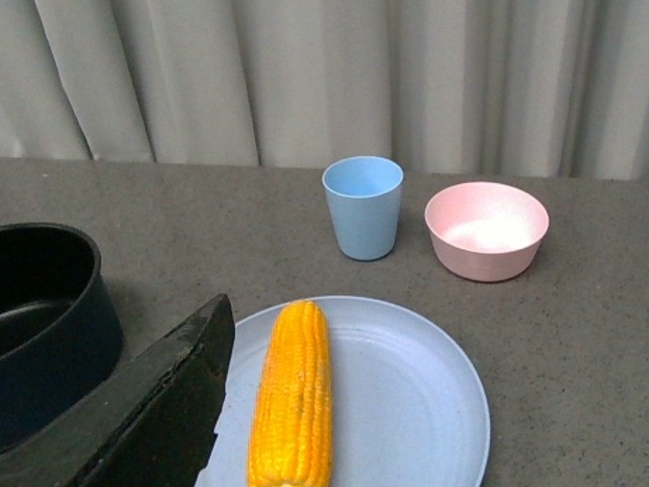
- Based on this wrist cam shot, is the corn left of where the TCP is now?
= yes
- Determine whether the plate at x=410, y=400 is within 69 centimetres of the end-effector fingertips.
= yes
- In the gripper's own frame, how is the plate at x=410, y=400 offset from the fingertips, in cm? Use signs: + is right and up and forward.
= (-0.6, -27.4, 20.0)
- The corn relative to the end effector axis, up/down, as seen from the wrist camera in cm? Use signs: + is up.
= -23.3
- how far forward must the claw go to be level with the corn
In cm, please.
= 13.0
